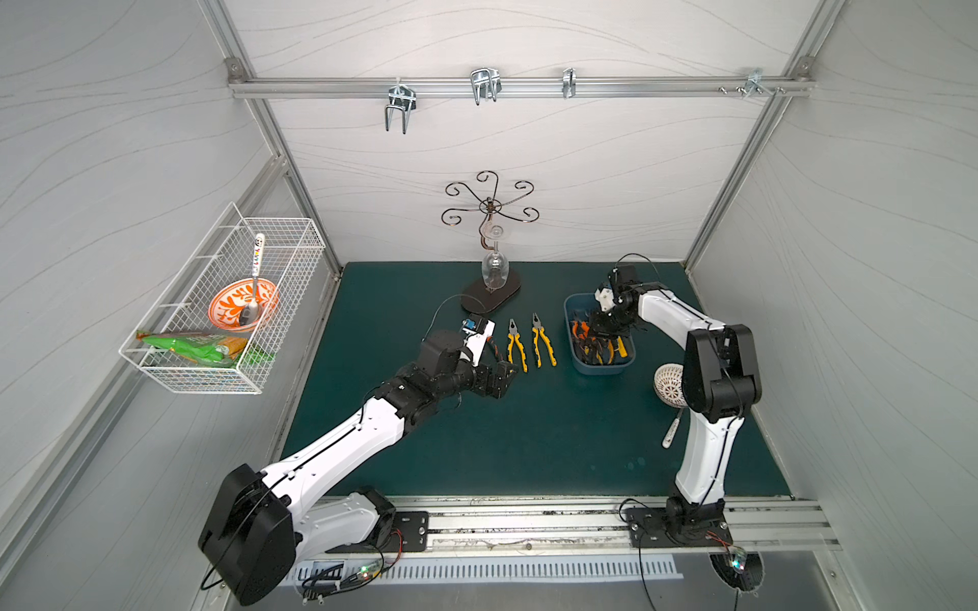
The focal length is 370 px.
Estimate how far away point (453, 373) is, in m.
0.635
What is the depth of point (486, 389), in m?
0.697
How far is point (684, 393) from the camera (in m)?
0.597
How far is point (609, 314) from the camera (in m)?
0.882
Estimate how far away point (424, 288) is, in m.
1.168
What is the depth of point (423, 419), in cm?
58.4
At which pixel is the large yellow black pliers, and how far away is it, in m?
(538, 329), 1.062 m
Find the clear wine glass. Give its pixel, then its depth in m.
(495, 269), 0.994 m
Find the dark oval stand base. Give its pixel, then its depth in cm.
(475, 298), 112.6 cm
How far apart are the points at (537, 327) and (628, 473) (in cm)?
43.1
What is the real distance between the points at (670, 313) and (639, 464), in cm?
39.3
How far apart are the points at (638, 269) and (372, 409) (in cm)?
62.5
